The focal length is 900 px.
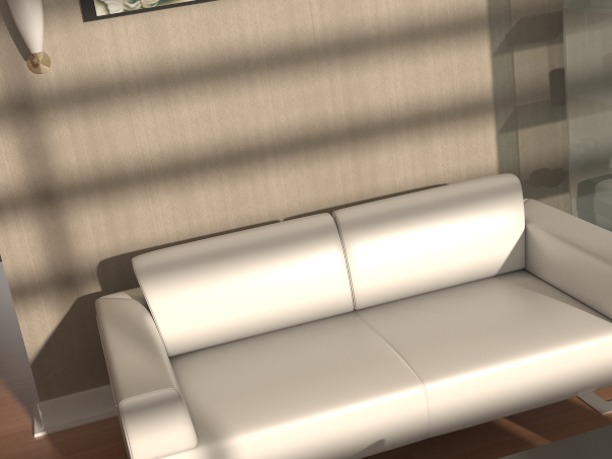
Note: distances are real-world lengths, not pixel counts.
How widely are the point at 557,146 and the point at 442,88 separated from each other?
2.01 ft

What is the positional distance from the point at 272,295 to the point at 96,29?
1128mm

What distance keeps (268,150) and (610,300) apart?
1.39 metres

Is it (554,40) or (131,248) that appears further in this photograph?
(554,40)

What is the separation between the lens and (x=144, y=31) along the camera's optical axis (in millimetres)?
3260

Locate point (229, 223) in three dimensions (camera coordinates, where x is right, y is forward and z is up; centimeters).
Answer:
(-30, 354, 2)

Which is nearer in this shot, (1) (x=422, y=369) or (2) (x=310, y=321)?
(1) (x=422, y=369)

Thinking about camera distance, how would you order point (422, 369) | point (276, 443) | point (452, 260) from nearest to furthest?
point (276, 443)
point (422, 369)
point (452, 260)

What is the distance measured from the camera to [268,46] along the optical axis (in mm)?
3403

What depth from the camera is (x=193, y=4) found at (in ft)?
10.8

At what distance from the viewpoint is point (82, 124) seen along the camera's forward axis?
3275 millimetres

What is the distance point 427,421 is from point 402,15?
1630 millimetres

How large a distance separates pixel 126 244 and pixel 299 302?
0.75m

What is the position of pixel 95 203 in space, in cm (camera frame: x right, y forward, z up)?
(-79, 336, 10)

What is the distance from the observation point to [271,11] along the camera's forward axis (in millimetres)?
3373

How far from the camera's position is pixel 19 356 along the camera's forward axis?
426cm

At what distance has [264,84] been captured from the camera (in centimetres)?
344

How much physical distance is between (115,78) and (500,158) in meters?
1.62

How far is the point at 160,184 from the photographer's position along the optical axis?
3416 mm

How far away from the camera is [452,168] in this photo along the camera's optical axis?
376 cm

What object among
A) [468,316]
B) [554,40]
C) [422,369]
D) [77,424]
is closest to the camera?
[422,369]

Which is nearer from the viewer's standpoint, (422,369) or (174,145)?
(422,369)

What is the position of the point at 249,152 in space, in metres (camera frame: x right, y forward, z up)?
(-0.22, 3.49, 0.30)
